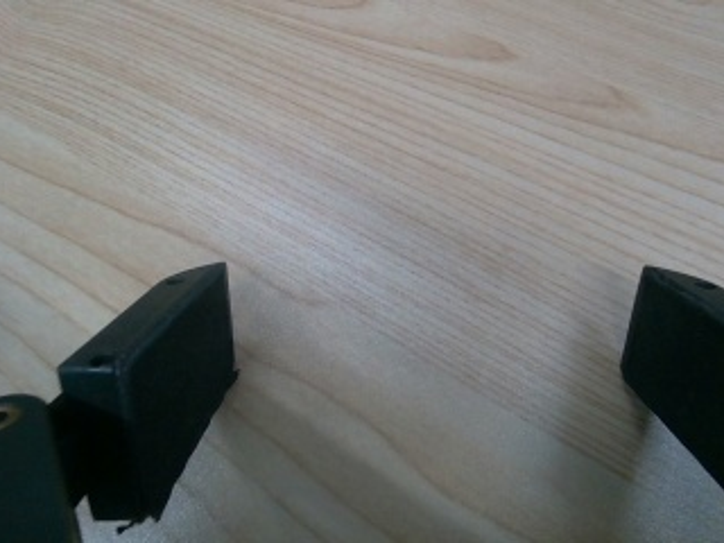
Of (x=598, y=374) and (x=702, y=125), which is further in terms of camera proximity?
(x=702, y=125)

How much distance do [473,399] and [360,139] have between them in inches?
2.82

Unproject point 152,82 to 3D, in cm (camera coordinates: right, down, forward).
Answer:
(-5.9, -5.4, 14.1)

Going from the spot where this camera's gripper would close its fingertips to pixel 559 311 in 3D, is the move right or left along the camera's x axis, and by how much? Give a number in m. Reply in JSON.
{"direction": "right", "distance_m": 0.030}

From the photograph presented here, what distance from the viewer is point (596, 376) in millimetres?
98

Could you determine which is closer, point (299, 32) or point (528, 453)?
point (528, 453)

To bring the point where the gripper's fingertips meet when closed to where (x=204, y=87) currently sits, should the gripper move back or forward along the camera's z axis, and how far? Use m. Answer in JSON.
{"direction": "forward", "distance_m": 0.028}

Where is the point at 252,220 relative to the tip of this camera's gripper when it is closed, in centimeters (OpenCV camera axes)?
(-3.9, -1.9, 0.6)

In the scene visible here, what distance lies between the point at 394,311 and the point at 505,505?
0.140ft

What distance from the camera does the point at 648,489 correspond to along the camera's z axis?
0.287 ft

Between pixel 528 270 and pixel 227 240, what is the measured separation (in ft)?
0.227

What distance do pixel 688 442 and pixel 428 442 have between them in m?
0.043

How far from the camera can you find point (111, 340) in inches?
2.45

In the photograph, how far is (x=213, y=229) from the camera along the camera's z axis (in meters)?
0.117

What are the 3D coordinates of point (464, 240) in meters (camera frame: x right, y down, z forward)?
(0.024, -0.007, 0.113)

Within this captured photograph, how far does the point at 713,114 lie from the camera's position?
129mm

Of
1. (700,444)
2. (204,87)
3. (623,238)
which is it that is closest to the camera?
(700,444)

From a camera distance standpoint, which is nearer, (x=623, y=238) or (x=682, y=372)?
(x=682, y=372)

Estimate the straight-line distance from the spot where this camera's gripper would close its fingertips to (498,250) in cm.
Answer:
2.2

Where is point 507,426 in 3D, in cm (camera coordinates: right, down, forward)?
(2.8, 3.0, 9.4)

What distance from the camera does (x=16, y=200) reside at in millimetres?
123

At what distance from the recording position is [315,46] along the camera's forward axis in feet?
0.479

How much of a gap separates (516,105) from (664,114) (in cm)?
4.0

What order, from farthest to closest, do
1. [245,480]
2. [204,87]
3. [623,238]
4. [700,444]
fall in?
1. [204,87]
2. [623,238]
3. [245,480]
4. [700,444]

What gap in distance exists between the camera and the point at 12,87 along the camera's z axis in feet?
0.467

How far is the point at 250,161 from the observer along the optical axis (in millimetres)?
127

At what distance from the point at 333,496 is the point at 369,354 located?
1.09 inches
